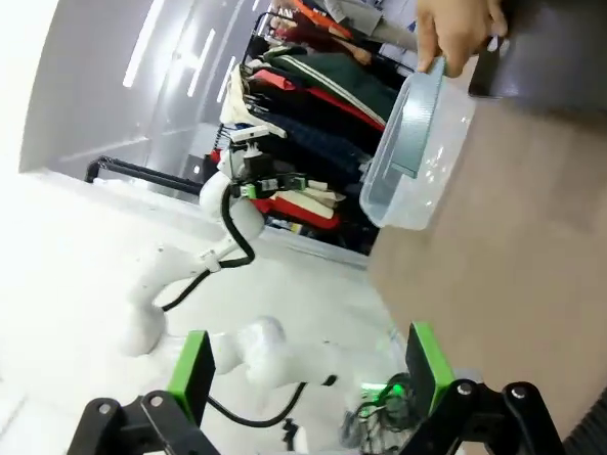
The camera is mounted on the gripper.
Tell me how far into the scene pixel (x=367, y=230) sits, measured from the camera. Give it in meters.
2.455 m
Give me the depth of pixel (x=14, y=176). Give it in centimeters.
168.0 cm
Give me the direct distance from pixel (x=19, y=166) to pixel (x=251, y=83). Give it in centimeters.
143.7 cm
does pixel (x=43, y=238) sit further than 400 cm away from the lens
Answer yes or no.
no
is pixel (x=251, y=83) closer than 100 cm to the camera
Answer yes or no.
no
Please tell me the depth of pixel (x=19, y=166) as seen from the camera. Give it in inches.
66.0 in
